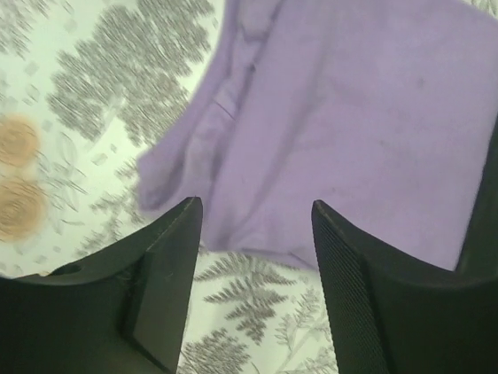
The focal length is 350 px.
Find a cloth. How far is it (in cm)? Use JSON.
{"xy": [349, 92], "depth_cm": 25.1}
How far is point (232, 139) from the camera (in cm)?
23.6
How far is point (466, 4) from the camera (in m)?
0.28
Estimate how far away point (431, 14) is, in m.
0.27
